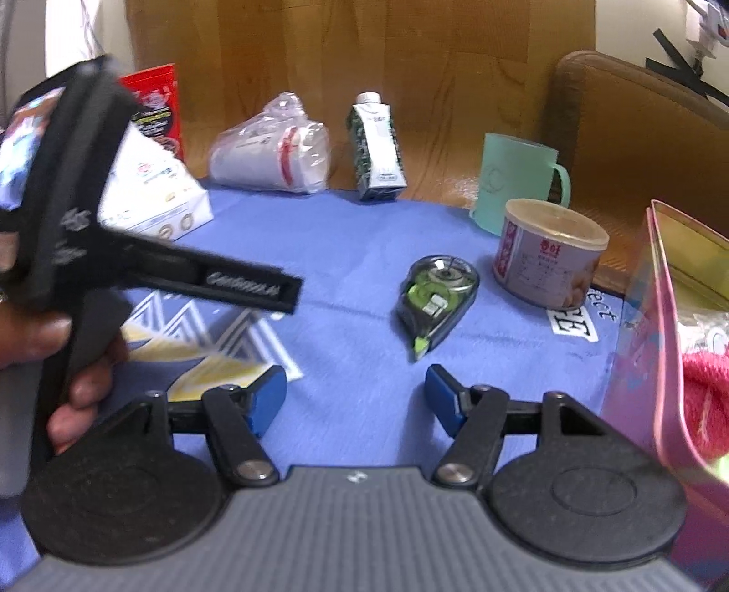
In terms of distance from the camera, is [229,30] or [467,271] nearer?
[467,271]

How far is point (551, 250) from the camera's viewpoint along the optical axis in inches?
7.41

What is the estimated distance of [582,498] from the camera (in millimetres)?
41

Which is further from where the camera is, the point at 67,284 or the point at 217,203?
the point at 217,203

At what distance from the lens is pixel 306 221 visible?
0.315 meters

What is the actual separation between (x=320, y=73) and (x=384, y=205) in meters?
0.216

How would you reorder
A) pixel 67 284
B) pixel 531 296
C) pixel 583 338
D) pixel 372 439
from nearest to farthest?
pixel 67 284, pixel 372 439, pixel 583 338, pixel 531 296

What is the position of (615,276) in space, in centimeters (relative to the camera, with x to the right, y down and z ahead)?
(22.6, -1.4, 23.0)

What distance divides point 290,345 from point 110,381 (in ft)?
0.321

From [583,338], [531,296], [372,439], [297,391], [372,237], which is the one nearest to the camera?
[372,439]

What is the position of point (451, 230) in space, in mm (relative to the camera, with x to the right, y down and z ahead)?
(92, -58, 307)

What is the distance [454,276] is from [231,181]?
0.318 metres

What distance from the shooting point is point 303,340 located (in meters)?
0.183

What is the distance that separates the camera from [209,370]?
161mm

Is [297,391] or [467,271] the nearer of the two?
[297,391]

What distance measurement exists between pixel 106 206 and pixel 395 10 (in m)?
0.381

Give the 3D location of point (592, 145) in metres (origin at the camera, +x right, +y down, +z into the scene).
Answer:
(0.271, -0.167, 0.289)

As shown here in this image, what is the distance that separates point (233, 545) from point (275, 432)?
10.2cm

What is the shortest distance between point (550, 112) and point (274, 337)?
38.1 cm

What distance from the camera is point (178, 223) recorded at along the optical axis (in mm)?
273

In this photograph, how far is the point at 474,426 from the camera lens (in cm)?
7.4

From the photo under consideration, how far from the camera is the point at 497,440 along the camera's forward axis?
0.069 m

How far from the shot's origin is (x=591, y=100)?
26.6cm
